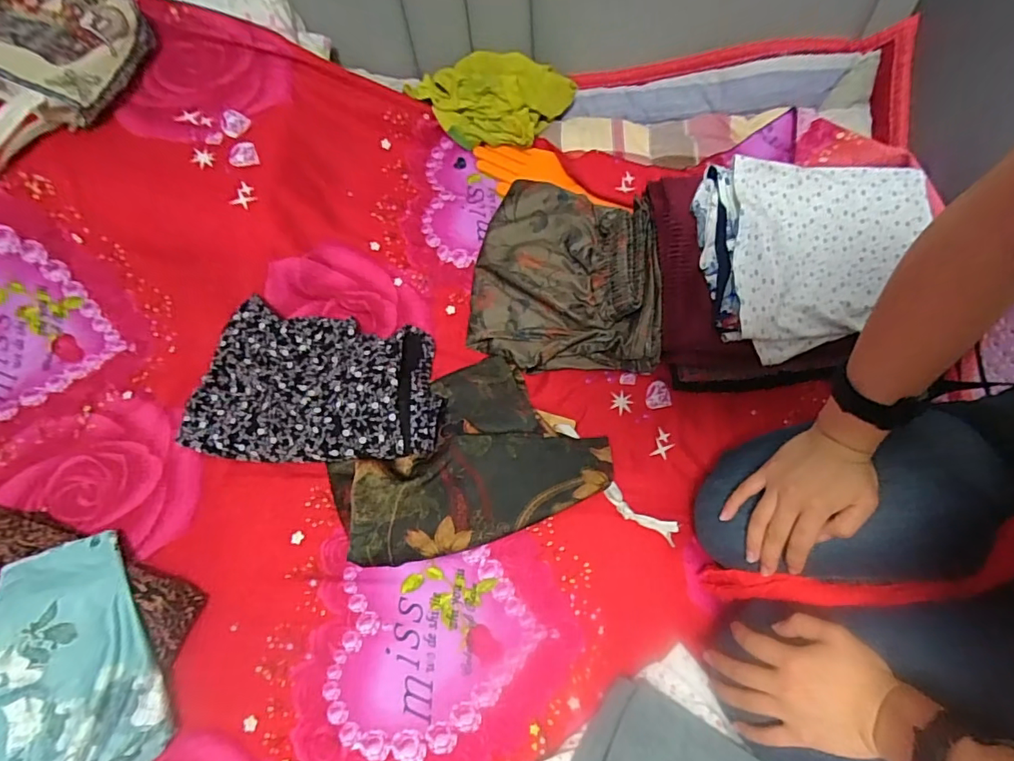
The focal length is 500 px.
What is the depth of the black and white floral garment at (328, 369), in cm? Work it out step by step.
Edge pixels: (204, 374), (443, 424)
Real span ≈ 29.2 cm
Apparent span = √((443 - 204)² + (424 - 374)²) = 244 px
Depth = focal length · real span / apparent span = 500 · 29.2 / 244 = 59.8 cm
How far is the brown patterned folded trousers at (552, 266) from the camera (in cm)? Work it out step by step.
Edge pixels: (472, 278), (661, 278)
Real span ≈ 24.9 cm
Apparent span = 661 - 472 = 189 px
Depth = focal length · real span / apparent span = 500 · 24.9 / 189 = 65.9 cm
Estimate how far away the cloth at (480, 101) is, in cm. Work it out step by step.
Edge pixels: (405, 89), (576, 89)
Real span ≈ 25.9 cm
Apparent span = 576 - 405 = 171 px
Depth = focal length · real span / apparent span = 500 · 25.9 / 171 = 75.7 cm
